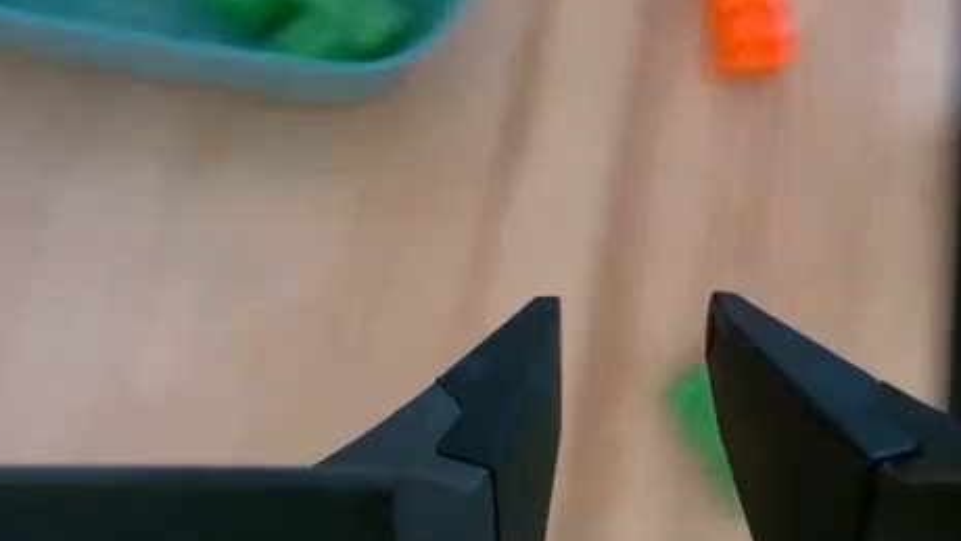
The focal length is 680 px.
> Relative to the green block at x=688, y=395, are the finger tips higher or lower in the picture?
Higher.
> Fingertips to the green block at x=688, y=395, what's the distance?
18.1 cm.
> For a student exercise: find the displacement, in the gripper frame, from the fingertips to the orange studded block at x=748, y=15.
Right: 6.8 cm, up: 3.5 cm and forward: 21.8 cm.
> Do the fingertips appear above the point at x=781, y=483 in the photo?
Yes.
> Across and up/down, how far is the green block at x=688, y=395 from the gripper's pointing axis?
Right: 3.7 cm and down: 11.0 cm.
